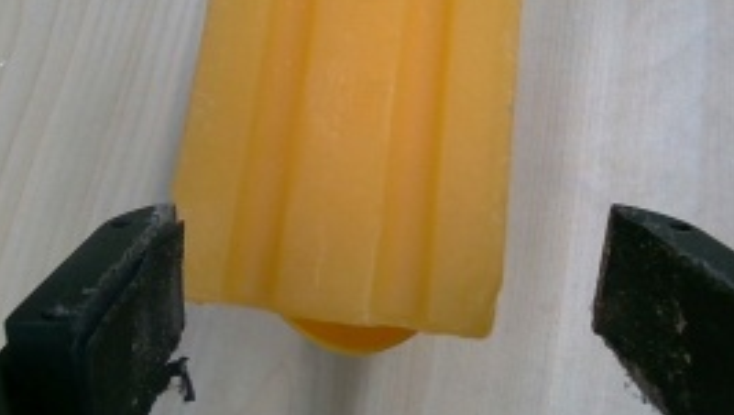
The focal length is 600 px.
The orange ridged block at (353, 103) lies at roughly 0.128 m from the camera.
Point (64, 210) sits 0.214 m from the camera.
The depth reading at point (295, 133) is 0.128 m.
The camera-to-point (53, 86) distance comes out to 0.224 m.
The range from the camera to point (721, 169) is 0.211 m.
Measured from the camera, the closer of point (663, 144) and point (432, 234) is point (432, 234).
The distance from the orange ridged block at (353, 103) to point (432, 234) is 0.033 m.
